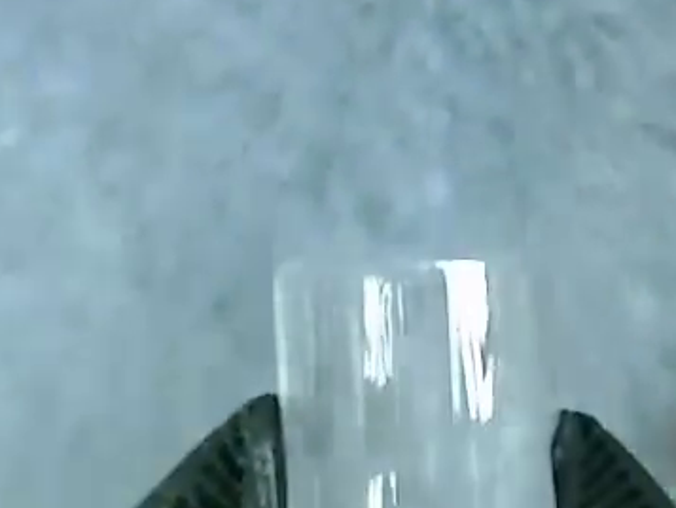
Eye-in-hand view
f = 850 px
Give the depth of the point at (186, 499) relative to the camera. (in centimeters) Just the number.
10.4
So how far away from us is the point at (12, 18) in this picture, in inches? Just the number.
7.1
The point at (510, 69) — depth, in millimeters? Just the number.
171
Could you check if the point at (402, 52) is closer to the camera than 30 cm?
yes
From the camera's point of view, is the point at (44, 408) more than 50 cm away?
no
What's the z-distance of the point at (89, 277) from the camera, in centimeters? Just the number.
18.6
